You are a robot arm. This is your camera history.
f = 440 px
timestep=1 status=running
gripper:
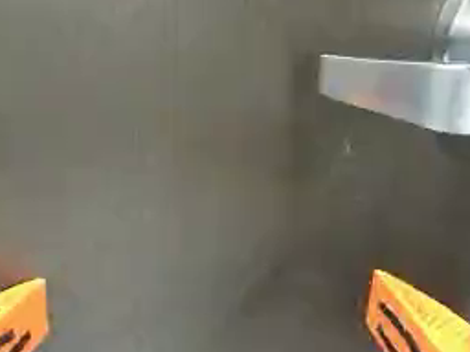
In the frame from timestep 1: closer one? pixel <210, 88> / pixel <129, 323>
pixel <210, 88>

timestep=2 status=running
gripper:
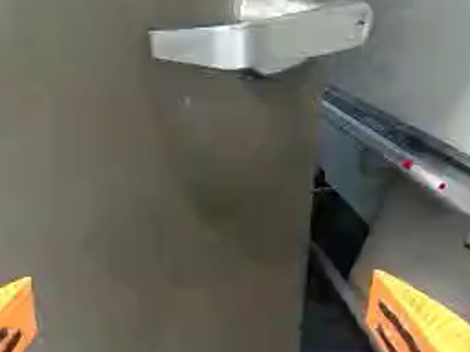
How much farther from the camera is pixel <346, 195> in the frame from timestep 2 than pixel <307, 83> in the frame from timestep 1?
1705 mm

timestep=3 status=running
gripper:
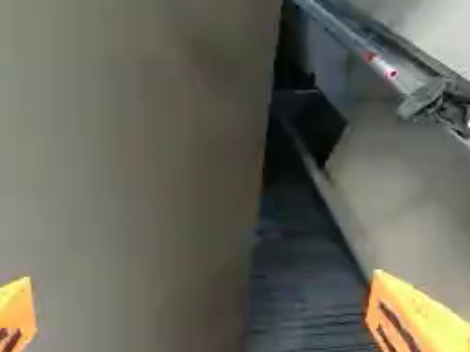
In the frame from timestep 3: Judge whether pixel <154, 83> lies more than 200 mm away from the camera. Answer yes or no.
yes

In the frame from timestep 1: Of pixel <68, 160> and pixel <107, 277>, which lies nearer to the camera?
pixel <68, 160>

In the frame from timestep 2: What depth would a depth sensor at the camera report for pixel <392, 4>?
1057 mm

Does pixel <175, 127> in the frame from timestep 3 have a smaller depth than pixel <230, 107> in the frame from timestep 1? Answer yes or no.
no

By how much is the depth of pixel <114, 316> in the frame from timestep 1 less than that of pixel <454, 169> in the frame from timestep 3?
822 mm

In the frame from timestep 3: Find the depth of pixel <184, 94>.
531 mm

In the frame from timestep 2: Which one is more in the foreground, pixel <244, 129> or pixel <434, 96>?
pixel <244, 129>

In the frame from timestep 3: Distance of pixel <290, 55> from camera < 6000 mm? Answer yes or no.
yes

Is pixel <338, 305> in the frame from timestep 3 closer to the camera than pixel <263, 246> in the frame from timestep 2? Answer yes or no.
no

